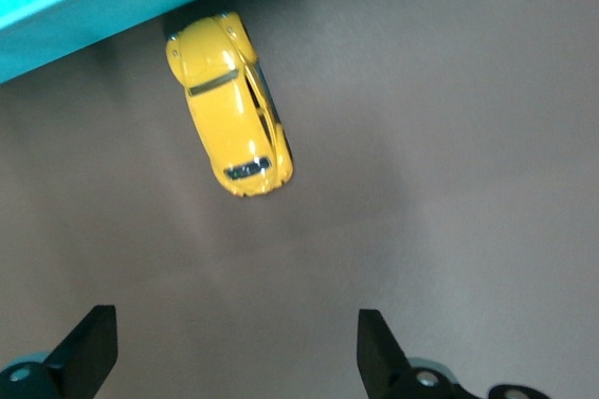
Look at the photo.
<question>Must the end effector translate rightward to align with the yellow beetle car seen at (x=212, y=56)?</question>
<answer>Nope.</answer>
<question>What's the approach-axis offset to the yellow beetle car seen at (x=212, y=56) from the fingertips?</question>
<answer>0.067 m.</answer>
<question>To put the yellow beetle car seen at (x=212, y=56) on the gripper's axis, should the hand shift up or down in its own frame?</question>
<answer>Up.</answer>
